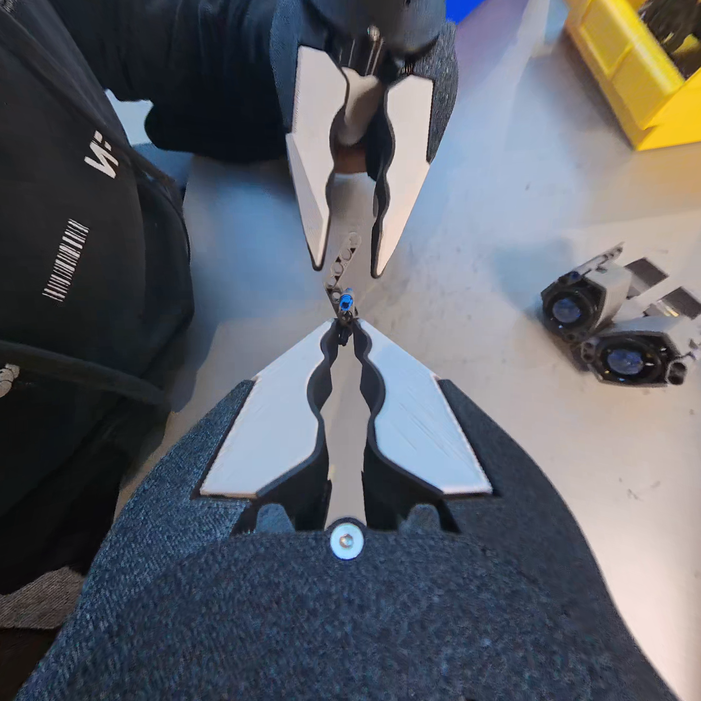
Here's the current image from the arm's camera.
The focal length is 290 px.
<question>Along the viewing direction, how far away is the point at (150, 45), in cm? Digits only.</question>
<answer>24.9</answer>
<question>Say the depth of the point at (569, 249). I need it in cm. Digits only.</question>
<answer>23.3</answer>
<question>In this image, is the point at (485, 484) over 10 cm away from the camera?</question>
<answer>no</answer>
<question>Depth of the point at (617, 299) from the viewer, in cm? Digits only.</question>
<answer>17.9</answer>
